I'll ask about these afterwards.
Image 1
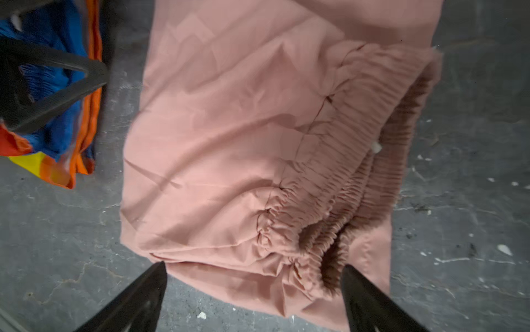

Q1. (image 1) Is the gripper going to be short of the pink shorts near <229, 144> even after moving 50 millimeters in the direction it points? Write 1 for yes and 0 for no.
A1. 1

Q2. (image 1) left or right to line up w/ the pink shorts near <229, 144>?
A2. Left

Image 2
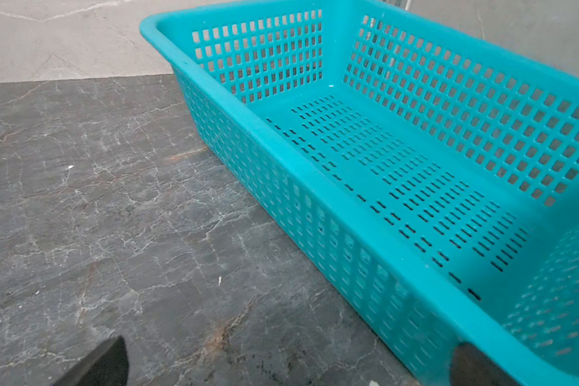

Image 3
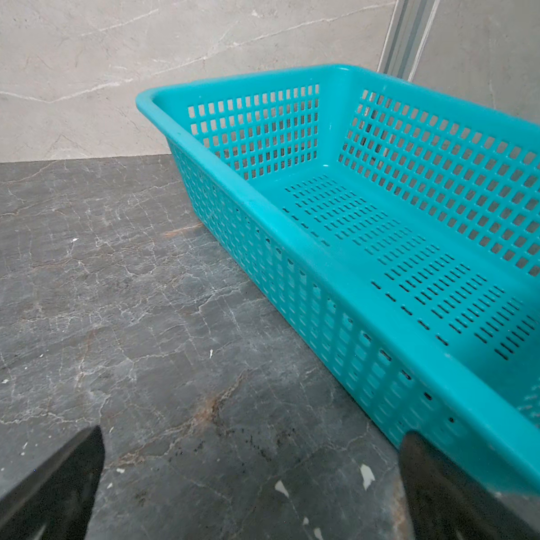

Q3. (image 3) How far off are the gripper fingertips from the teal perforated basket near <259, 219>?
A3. About 85 millimeters

